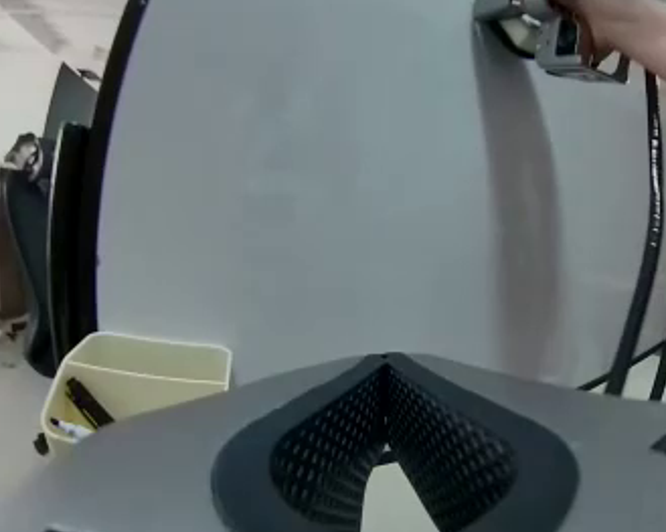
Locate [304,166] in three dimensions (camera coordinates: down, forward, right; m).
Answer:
(-0.083, 0.252, -0.026)

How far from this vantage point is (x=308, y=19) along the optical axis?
0.731 ft

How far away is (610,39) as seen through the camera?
0.445 ft

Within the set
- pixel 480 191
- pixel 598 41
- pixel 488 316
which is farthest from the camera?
pixel 488 316

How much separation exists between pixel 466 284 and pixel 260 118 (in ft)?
0.857

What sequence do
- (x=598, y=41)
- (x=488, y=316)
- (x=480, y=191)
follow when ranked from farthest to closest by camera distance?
(x=488, y=316) → (x=480, y=191) → (x=598, y=41)

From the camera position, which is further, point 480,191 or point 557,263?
point 557,263

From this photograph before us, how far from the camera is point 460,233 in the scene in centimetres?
29.6

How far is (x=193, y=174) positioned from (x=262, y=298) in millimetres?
117

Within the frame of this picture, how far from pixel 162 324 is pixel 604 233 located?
0.571 m

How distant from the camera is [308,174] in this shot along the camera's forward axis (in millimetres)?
254

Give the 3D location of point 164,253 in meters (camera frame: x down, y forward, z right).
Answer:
(-0.006, 0.244, -0.138)

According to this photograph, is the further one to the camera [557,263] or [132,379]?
[557,263]

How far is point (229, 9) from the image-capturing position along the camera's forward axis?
208mm

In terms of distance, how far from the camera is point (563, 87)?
294mm

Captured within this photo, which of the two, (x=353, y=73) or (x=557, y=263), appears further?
(x=557, y=263)

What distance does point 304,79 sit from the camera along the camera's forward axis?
0.773 feet

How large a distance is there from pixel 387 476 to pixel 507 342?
0.709ft

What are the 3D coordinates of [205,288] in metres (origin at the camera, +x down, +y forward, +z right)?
(0.020, 0.256, -0.106)

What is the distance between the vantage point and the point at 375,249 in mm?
279

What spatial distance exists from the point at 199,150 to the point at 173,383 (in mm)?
176

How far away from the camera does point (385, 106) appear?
0.254 meters

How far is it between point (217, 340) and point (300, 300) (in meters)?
0.080
